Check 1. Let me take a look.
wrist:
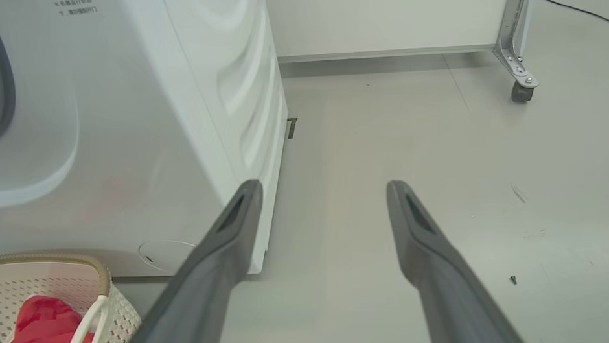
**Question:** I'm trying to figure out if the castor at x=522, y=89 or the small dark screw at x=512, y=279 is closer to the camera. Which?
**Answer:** small dark screw

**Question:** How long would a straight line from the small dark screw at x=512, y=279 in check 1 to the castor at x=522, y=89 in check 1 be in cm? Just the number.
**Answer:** 50.4

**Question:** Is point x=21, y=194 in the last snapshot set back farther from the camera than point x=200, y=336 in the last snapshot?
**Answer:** Yep

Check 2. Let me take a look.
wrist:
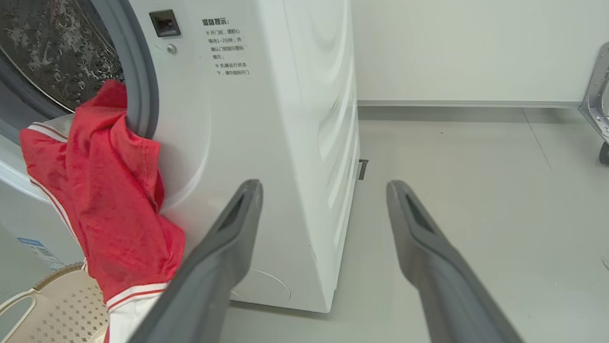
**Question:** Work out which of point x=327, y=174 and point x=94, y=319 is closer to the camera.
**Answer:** point x=327, y=174

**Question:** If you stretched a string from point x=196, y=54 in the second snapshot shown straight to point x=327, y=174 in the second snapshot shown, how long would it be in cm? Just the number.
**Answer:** 24.8

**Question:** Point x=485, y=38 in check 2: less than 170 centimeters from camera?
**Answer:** Yep

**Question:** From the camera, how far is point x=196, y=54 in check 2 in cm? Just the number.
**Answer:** 28.1

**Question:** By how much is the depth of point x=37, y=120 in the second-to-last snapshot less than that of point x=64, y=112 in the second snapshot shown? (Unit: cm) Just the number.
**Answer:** 17.7

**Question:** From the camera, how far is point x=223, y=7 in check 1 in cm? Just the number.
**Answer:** 42.3

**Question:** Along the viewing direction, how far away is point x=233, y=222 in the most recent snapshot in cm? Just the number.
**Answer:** 8.8

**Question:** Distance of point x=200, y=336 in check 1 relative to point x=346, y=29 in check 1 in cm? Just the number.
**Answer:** 91.4

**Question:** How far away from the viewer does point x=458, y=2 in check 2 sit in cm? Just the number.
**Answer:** 75.3

